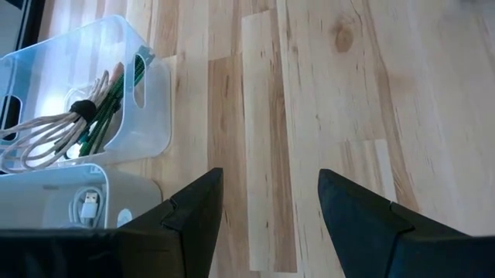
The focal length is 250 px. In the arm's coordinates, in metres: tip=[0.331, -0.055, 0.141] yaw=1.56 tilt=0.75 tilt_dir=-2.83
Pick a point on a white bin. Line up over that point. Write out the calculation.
White bin: at (36, 192)
Where the gripper would land: (303, 210)
Error right in the picture ≈ -0.324 m
Error up in the picture ≈ 0.028 m
Picture right, in the arm's axes = (cos(yaw), sin(yaw)) = (cos(1.56), sin(1.56)) = (0.011, 1.000)
Picture up, in the arm's axes = (-sin(yaw), cos(yaw)) = (-1.000, 0.011)
Move = error right · picture right + error up · picture up = -0.324 · (0.011, 1.000) + 0.028 · (-1.000, 0.011) = (-0.032, -0.324) m
New position = tip + move = (0.331, -0.055) + (-0.032, -0.324) = (0.299, -0.379) m
Distance to move = √((-0.032)² + (-0.324)²) = 0.326 m
Lined up before the move (within 0.02 m)? 0.326 ≥ 0.02, so no
